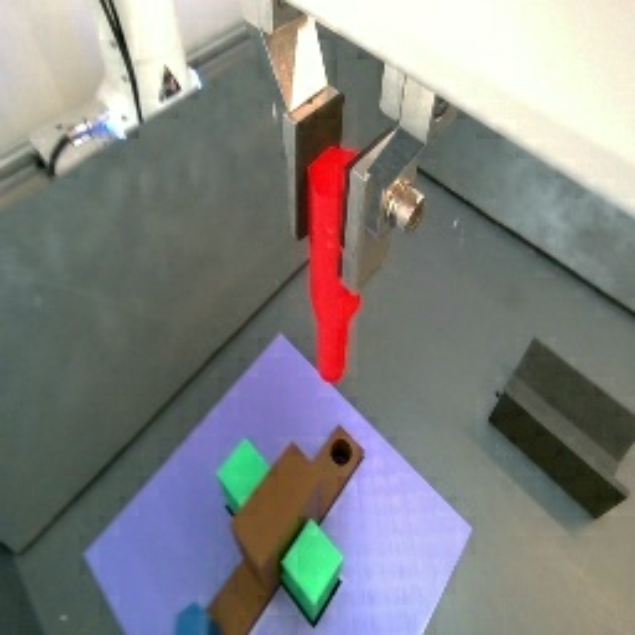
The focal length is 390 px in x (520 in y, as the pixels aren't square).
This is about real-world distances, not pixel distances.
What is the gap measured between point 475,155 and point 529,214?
10.4 centimetres

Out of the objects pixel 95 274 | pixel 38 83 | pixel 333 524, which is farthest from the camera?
pixel 38 83

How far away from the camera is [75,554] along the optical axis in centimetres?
36.3

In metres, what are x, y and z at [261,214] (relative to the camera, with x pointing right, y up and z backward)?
(-0.061, 0.101, -0.494)

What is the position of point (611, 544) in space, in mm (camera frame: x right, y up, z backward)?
(288, -161, -368)

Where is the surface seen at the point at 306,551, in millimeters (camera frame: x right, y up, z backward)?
(-3, -119, -265)

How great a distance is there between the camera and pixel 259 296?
0.494 metres

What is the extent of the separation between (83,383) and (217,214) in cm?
19.9

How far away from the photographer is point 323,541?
26.9 cm

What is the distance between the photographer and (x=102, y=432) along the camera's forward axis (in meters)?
0.397

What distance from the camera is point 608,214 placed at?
501 millimetres

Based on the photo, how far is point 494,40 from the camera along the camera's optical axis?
0.202ft

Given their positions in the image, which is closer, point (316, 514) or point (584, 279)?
point (316, 514)

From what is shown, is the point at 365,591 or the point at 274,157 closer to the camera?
the point at 365,591

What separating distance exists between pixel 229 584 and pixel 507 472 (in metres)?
0.289

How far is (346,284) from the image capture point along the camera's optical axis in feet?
0.454

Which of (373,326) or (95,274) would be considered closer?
(95,274)

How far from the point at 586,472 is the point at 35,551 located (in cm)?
52.3

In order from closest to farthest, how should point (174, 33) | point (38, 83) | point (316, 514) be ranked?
1. point (316, 514)
2. point (174, 33)
3. point (38, 83)

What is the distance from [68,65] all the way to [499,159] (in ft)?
2.405

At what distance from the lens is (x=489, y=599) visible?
1.135ft

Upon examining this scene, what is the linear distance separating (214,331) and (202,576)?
21.4 centimetres

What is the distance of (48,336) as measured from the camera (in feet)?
1.215
